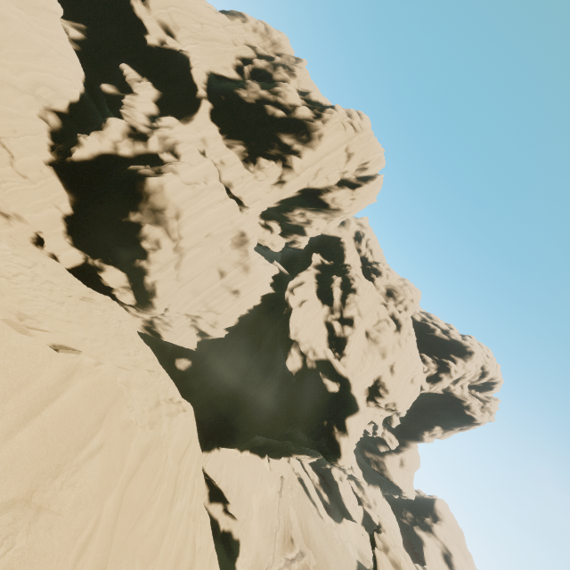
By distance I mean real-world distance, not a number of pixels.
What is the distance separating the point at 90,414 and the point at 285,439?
36.2 m

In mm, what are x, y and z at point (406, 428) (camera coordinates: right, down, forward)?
(29033, 34350, 68062)

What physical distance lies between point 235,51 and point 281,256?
3398 centimetres

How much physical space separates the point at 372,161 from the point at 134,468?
38.7 metres

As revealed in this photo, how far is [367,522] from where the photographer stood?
220ft

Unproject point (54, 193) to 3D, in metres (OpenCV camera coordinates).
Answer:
(-19.19, -7.61, 23.75)

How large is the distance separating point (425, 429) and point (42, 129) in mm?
82187

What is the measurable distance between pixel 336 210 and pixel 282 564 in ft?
162

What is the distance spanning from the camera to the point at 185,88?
102ft

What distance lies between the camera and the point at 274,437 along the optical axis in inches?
1391

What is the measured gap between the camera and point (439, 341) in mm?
58438

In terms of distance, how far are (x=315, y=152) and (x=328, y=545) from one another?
6106 centimetres

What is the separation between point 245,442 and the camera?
34.4m

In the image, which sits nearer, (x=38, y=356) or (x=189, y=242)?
(x=38, y=356)

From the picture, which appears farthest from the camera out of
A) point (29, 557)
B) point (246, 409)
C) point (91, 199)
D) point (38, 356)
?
point (246, 409)

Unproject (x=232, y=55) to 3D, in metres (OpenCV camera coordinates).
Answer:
(-6.91, -29.92, 37.19)

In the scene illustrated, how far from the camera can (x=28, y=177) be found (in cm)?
2272

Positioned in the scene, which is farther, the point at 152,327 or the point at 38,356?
the point at 152,327

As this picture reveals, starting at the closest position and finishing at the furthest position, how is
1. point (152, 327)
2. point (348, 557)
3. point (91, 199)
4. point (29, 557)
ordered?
point (29, 557), point (91, 199), point (152, 327), point (348, 557)

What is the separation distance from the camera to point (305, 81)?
38406mm

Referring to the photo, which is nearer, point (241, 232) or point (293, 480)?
point (241, 232)

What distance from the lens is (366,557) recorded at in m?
54.8

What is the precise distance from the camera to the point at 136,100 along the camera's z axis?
2773 cm
